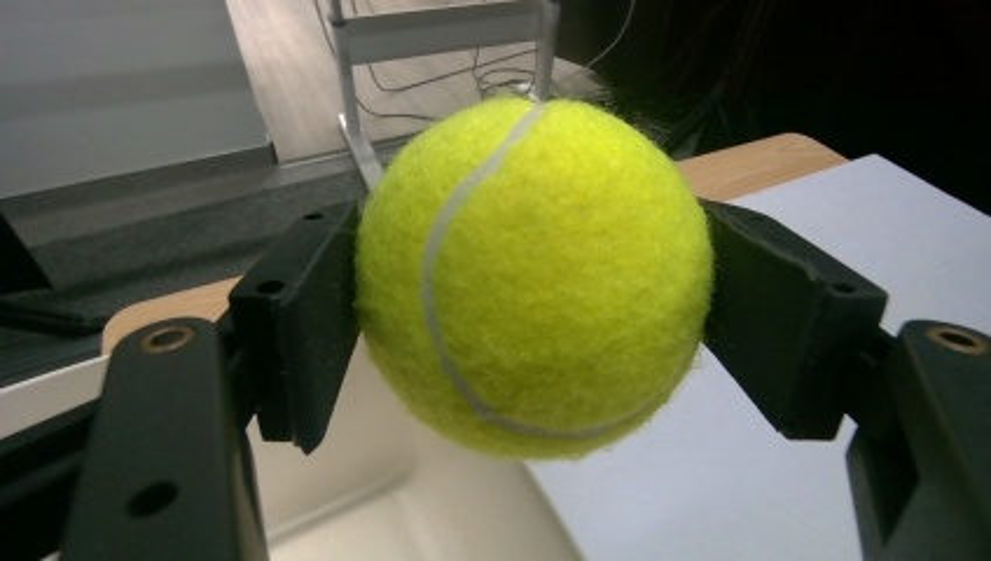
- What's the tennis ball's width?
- 6.9 centimetres
